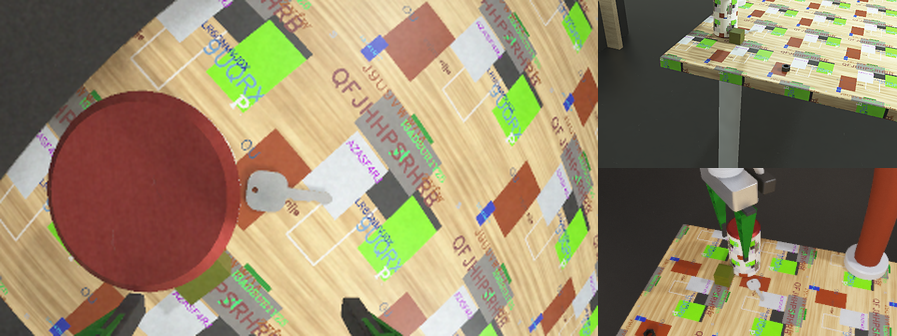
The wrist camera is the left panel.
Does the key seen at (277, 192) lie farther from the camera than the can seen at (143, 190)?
yes
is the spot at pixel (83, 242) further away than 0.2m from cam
no
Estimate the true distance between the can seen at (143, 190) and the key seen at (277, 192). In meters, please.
0.132m
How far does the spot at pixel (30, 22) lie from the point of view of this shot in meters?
0.917m
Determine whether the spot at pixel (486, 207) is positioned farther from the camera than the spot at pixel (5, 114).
no
